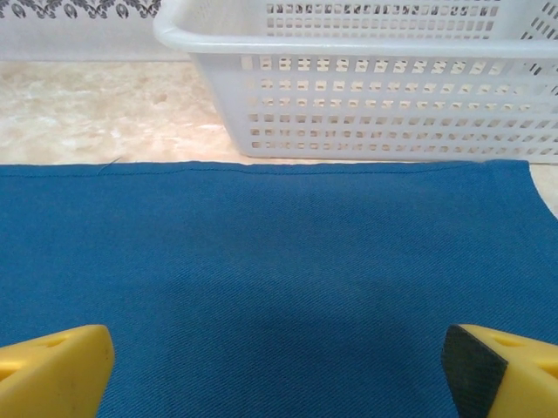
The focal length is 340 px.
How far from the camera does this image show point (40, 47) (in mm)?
416

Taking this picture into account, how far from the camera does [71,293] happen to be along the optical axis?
0.191 meters

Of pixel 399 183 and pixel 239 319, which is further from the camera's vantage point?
pixel 399 183

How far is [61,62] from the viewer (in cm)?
39.7

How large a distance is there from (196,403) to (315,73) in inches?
7.00

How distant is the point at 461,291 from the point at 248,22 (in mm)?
322

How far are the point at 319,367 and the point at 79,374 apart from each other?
0.373ft

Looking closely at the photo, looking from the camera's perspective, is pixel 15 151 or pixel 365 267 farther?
pixel 15 151

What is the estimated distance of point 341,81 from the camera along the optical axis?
19.6cm

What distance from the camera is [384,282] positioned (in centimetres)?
19.5

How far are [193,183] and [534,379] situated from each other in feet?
0.736

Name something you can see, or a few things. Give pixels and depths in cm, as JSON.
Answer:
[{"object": "basket", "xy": [384, 95], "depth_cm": 20.5}]

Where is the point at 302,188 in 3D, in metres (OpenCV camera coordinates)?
(0.017, -0.017, 0.247)

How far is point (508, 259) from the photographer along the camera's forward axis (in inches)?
8.06

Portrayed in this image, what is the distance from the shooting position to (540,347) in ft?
0.247

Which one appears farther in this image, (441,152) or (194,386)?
(441,152)

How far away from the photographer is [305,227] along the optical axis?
223 mm

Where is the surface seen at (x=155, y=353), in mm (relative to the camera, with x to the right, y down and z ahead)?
(-61, 70, 168)
